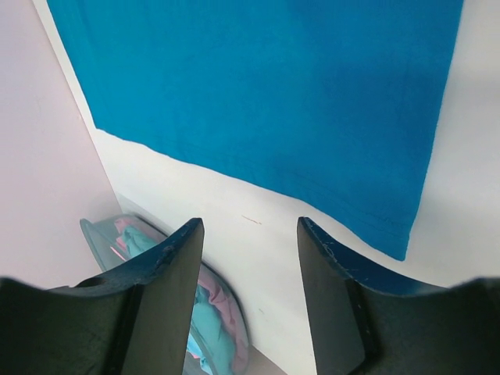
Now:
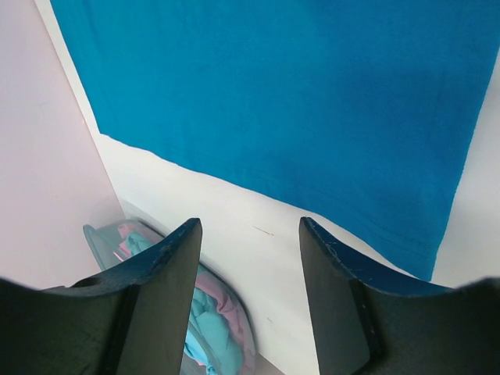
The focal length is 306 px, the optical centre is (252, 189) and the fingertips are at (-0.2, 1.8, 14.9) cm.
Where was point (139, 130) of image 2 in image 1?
[132, 123]
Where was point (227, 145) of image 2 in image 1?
[215, 135]
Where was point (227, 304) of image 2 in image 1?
[219, 295]
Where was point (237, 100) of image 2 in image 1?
[223, 90]
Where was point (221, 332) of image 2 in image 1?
[213, 323]
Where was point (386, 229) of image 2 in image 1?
[362, 211]
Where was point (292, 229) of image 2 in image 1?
[278, 216]
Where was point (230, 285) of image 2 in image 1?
[222, 276]
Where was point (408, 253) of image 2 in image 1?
[382, 233]
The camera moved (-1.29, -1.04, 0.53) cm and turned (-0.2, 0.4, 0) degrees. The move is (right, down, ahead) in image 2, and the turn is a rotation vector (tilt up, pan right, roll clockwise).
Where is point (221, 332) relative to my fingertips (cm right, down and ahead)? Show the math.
In image 1: (213, 323)
Lens distortion: small
Without the rotation = (213, 323) rotated by (0.2, -0.4, 0) degrees = (211, 322)
Parallax in x = 211 − 221 = -10 px
Pixels from centre = 211 − 252 = -41 px
Depth = (focal length × move right − pixels from centre × move ahead) ÷ parallax = (306 × (-1.29) − (-41) × 0.53) ÷ (-10) = (-394.74 − (-21.73)) ÷ (-10) = -373.01 ÷ (-10) = 37.3 cm
Right of the camera = (x − centre x) × depth ÷ focal length = (221 − 252) × 37.3 ÷ 306 = -3.8 cm
Down from the camera = (y − centre y) × depth ÷ focal length = (332 − 189) × 37.3 ÷ 306 = 17.4 cm
Offset = (right, down, depth) − fingertips = (-3.8, 17.4, 37.3) − (-0.2, 1.8, 14.9) = (-3.6, 15.6, 22.4) cm
Would closing now pinch that exact spot? no
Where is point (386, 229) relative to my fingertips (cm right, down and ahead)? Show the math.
In image 1: (362, 211)
Lens distortion: small
Without the rotation = (362, 211) rotated by (0.2, -0.4, 0) degrees = (360, 210)
Parallax in x = 360 − 386 = -26 px
Pixels from centre = 360 − 252 = 108 px
Depth = (focal length × move right − pixels from centre × move ahead) ÷ parallax = (306 × (-1.29) − 108 × 0.53) ÷ (-26) = (-394.74 − 57.24) ÷ (-26) = -451.98 ÷ (-26) = 17.4 cm
Right of the camera = (x − centre x) × depth ÷ focal length = (386 − 252) × 17.4 ÷ 306 = 7.6 cm
Down from the camera = (y − centre y) × depth ÷ focal length = (229 − 189) × 17.4 ÷ 306 = 2.3 cm
Offset = (right, down, depth) − fingertips = (7.6, 2.3, 17.4) − (-0.2, 1.8, 14.9) = (7.8, 0.5, 2.5) cm
Would closing now pinch that exact spot? no
